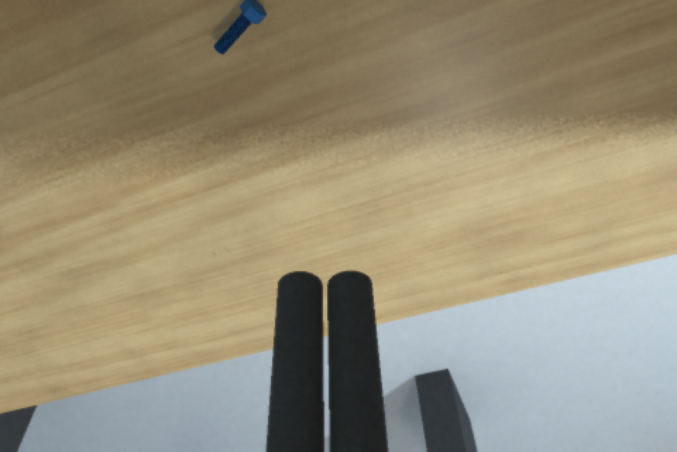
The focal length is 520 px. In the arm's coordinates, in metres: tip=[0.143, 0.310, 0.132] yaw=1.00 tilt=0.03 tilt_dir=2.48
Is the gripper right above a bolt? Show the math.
Bolt: pixel (241, 24)
Going straight down, the gripper lands at: (321, 91)
Gap right in the picture ≈ -0.028 m
Gap up in the picture ≈ 0.030 m
Picture right, in the arm's axes = (cos(yaw), sin(yaw)) = (cos(1.00), sin(1.00)) = (0.540, 0.841)
Picture up, in the arm's axes = (-sin(yaw), cos(yaw)) = (-0.841, 0.540)
Move = gap right × picture right + gap up × picture up = -0.028 × (0.540, 0.841) + 0.030 × (-0.841, 0.540) = (-0.040, -0.007) m
New position = tip + move = (0.143, 0.310) + (-0.040, -0.007) = (0.103, 0.303) m
Distance to move = √((-0.040)² + (-0.007)²) = 0.041 m
Lined up (within 0.02 m)? 0.041 ≥ 0.02, so no
